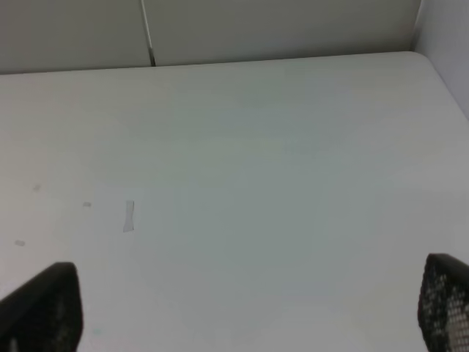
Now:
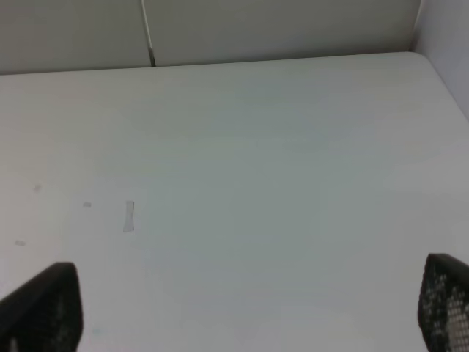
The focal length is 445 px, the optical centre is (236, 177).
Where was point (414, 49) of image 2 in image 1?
[414, 49]
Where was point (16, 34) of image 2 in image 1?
[16, 33]
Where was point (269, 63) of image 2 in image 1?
[269, 62]
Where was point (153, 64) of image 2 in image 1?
[153, 64]
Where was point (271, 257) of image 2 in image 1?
[271, 257]
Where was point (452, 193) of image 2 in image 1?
[453, 193]
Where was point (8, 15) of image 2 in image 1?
[7, 15]
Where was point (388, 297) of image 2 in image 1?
[389, 297]
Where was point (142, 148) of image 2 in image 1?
[142, 148]
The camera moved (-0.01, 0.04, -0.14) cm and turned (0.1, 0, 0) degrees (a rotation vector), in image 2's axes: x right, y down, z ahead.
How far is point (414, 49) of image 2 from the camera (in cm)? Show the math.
Same point in image 1: (414, 49)
Lens distortion: small
With the camera's turn undone = (414, 49) rotated by (-0.1, 0, 0) degrees = (414, 50)
Disparity in y = 50 − 49 = 1 px, too small to triangulate
Depth by eye ≈ 74.1 cm
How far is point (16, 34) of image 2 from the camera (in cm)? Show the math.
Same point in image 1: (16, 33)
Lens distortion: small
With the camera's turn undone = (16, 33) rotated by (-0.1, 0, 0) degrees = (16, 34)
Disparity in x = 16 − 16 = 0 px, too small to triangulate
Depth by eye ≈ 69.8 cm
